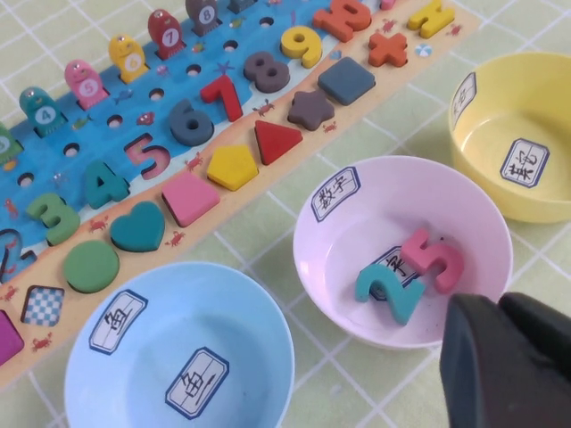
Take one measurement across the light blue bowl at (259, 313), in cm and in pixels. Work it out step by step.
True size ≈ 11.6 cm
Opposite edges: (75, 345), (292, 345)
Apparent size = 292 - 75 = 217 px
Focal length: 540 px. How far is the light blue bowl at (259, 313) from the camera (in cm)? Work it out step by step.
Distance = focal length × true size / apparent size = 540 × 11.6 / 217 = 28.9 cm
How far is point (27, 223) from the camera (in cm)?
38.3
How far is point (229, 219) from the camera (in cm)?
37.5
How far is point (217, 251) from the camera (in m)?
0.36
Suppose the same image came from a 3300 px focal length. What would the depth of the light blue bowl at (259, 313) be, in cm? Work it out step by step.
Distance = focal length × true size / apparent size = 3300 × 11.6 / 217 = 176.4 cm
